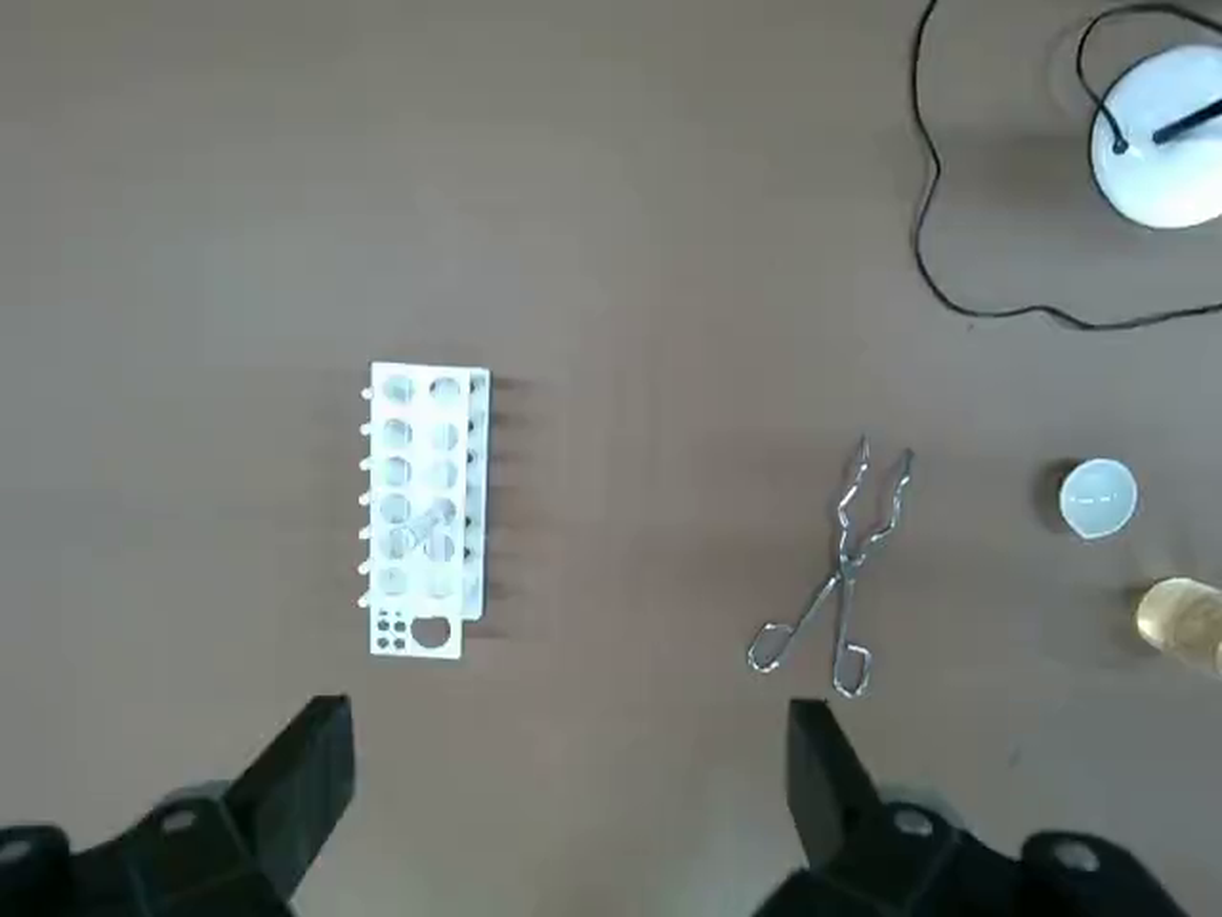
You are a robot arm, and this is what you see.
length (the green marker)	Not found.
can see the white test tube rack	True.
